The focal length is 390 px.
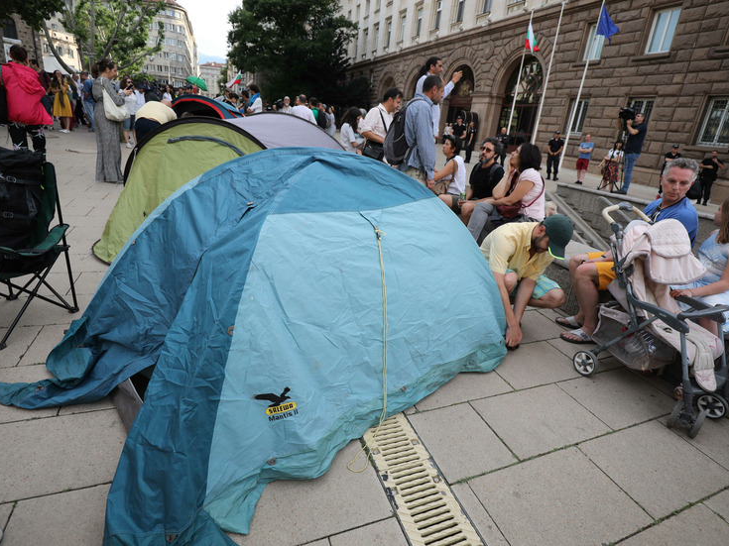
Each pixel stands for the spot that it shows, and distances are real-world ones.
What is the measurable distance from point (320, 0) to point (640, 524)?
120 ft

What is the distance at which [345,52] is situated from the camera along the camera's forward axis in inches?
1251

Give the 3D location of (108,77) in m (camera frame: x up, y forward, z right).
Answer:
(3.46, 7.11, -4.51)

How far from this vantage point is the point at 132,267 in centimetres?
264

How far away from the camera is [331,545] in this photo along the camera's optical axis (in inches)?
66.1

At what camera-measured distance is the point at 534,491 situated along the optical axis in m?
1.99

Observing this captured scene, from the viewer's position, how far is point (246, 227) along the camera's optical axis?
7.23 ft

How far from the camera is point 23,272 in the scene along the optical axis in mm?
2866

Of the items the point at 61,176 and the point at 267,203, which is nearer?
the point at 267,203

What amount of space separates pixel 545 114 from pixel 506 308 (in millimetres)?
15191

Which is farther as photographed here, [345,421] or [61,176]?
[61,176]

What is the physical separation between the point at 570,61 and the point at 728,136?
19.8 feet

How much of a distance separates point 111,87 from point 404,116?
5.70 metres

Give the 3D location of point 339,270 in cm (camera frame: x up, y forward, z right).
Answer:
(2, 226, -14)

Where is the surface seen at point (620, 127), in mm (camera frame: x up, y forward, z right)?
(4306, 11215, 7559)

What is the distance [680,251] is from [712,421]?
1215 mm

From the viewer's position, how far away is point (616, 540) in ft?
5.79

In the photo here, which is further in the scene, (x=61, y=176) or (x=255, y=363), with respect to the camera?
(x=61, y=176)

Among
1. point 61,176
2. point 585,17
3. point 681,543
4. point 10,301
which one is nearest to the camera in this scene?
point 681,543

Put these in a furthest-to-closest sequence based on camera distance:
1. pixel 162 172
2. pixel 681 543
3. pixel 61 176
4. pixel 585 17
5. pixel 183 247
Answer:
1. pixel 585 17
2. pixel 61 176
3. pixel 162 172
4. pixel 183 247
5. pixel 681 543

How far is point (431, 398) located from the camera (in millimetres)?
2649

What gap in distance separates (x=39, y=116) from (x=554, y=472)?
8.40m

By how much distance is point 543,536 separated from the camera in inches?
69.4
